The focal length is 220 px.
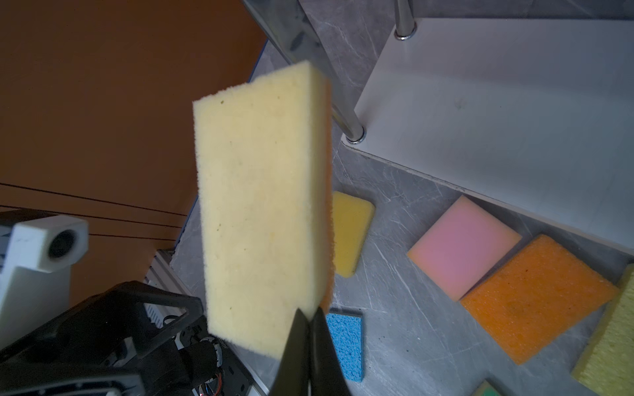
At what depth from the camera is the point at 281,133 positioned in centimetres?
9.2

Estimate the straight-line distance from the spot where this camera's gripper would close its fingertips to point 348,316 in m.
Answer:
0.26

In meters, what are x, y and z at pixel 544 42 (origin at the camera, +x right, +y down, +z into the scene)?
(0.256, -0.152, 0.242)

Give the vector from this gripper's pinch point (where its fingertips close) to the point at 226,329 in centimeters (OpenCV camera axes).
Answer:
(-4.0, 1.3, 1.5)

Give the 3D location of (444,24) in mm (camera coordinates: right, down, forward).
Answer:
(182, -210, 298)

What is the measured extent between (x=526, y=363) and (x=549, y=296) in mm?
75

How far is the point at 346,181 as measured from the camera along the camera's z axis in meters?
0.39

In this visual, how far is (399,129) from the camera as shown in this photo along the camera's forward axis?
29.6 centimetres

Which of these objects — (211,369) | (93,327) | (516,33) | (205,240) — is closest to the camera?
(205,240)

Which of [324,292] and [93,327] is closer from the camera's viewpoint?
[324,292]

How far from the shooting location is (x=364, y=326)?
1.057ft

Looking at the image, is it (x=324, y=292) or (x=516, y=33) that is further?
(x=516, y=33)

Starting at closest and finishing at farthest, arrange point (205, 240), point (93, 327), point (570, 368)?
point (205, 240), point (93, 327), point (570, 368)

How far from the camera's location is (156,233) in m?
0.59

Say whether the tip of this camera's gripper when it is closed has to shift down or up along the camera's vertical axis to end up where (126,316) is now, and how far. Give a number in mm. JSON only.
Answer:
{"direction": "down", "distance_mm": 58}

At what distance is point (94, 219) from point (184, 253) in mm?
189

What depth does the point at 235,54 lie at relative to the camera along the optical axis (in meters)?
0.57

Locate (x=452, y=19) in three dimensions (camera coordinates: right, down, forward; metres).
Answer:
(0.190, -0.214, 0.295)

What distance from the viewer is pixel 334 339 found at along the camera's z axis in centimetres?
32.4

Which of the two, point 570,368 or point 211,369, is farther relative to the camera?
point 211,369

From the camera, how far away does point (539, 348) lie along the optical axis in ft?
0.73

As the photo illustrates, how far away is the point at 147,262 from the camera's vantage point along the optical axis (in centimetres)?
59.7

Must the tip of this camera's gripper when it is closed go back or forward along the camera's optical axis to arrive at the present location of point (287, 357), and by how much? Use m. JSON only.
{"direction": "back", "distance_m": 0.027}

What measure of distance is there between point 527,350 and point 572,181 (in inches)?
6.46

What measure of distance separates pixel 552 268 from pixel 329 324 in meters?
0.27

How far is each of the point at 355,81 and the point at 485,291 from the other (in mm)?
366
